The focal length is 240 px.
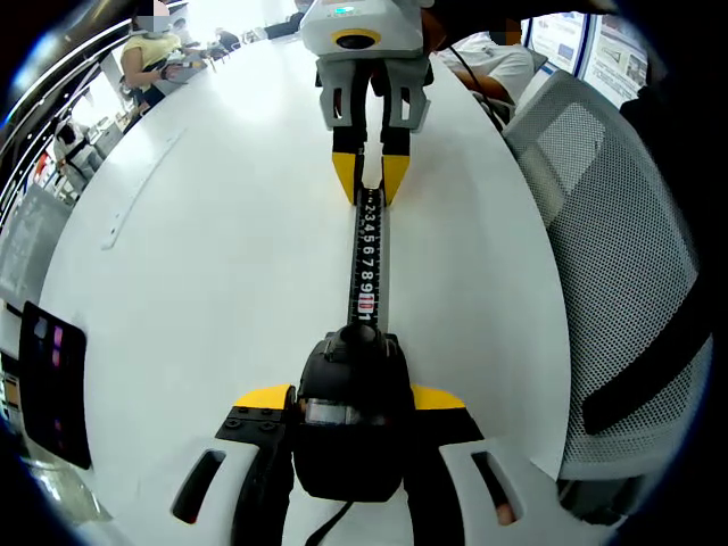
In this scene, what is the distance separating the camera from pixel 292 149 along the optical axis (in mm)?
259

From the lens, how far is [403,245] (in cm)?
19.5

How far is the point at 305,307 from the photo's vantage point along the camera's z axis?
0.585 ft

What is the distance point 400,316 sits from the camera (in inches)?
6.74

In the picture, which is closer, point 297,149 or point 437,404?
point 437,404

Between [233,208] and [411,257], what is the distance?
0.19m

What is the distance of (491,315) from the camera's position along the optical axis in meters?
0.17

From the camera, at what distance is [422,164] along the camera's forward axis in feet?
0.77

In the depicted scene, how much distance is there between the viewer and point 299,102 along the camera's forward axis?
0.32 meters

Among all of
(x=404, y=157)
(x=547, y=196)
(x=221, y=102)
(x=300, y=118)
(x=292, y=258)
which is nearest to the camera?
(x=404, y=157)

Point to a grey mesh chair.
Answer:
[614,286]

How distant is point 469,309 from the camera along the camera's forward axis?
0.558 ft

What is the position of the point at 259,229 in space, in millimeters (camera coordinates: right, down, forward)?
(-93, -46, 210)

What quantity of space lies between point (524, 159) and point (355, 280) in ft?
0.99

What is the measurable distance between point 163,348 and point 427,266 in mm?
252

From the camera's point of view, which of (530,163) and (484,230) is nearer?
(484,230)

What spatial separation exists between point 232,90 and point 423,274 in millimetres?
648

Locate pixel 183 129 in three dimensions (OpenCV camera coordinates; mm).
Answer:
(-388, -332, 351)
